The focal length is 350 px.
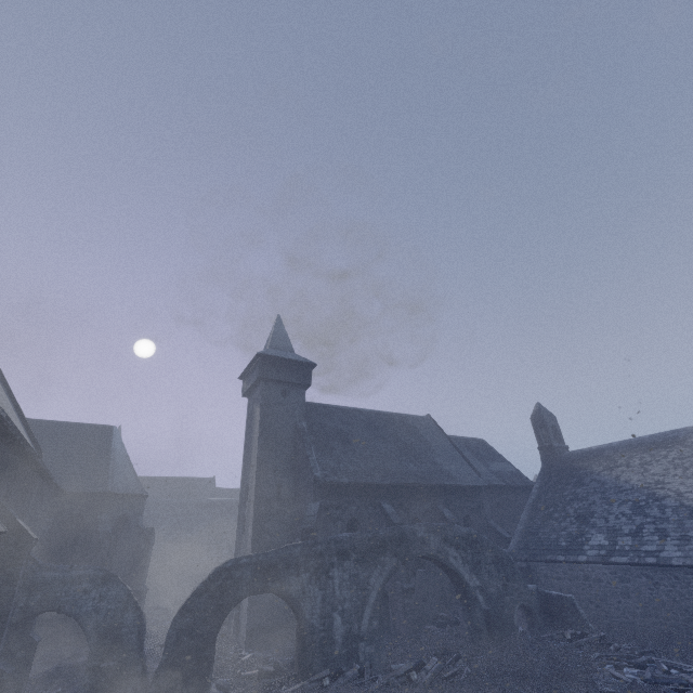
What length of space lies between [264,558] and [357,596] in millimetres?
4003

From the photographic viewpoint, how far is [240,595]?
11844mm

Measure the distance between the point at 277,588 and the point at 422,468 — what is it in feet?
43.9

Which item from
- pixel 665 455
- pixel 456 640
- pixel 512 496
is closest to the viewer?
pixel 456 640

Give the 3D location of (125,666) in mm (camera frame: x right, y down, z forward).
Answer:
(-6860, 9913, 10734)

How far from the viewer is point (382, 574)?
14.2 m

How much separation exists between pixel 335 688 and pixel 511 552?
1439cm

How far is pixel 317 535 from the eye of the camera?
55.8 feet

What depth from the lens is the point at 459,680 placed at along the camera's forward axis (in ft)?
37.3

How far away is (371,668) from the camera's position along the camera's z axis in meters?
12.6

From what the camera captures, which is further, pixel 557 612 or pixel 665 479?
pixel 665 479

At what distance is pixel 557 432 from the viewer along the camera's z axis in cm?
2683

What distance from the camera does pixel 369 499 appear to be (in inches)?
781

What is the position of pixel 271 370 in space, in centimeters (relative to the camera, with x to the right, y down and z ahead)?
(-499, 161, 2297)

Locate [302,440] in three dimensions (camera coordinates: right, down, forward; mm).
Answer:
(-2662, 5685, 21031)

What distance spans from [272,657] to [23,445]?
13.2 m

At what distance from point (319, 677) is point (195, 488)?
1812 inches

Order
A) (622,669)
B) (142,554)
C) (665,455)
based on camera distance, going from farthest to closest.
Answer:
(142,554), (665,455), (622,669)

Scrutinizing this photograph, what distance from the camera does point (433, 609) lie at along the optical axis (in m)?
18.8

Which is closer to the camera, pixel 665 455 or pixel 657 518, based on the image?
pixel 657 518

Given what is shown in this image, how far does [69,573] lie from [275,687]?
7735mm

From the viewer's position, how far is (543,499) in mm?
23219
